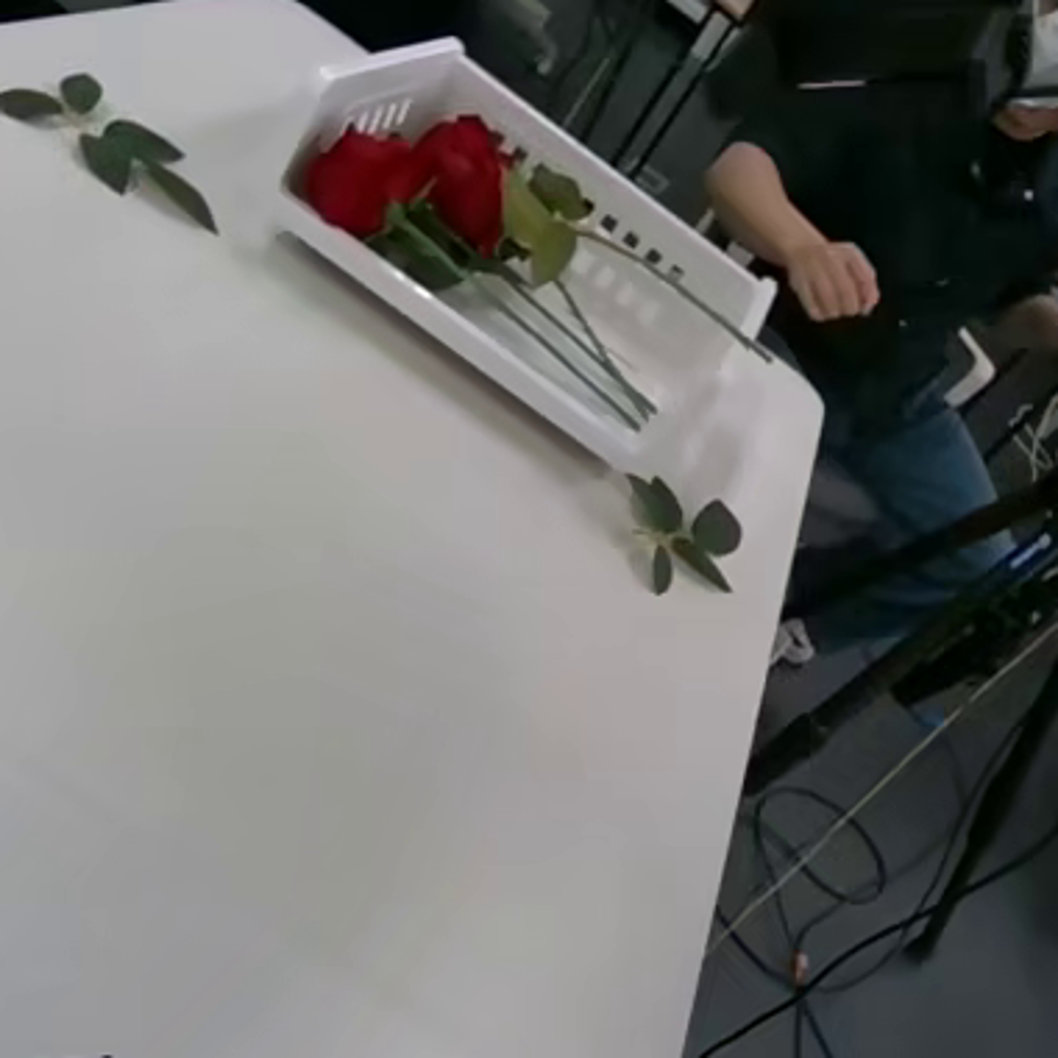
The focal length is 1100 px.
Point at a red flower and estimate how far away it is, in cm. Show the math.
Location: (463, 174)
Edge pixels: (307, 178), (502, 187)
Span in pixels = sqrt((502 - 307)**2 + (187 - 178)**2) = 195 px
Physical span ~ 15.5 cm
Depth = focal length * physical span / span in pixels = 1100 * 15.5 / 195 = 87.4 cm
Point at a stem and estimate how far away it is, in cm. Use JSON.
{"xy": [616, 249], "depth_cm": 99.3}
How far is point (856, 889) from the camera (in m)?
1.86
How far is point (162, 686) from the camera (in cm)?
50.3
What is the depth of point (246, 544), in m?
0.59
